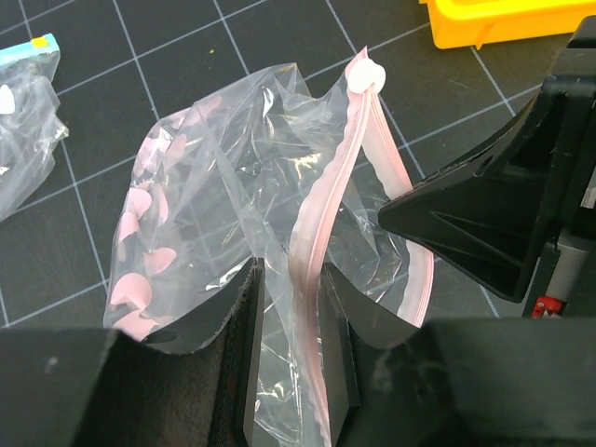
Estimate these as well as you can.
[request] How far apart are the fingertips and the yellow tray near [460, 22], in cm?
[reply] 27.7cm
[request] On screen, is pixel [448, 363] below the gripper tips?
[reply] yes
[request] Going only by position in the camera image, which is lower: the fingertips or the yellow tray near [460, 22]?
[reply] the fingertips
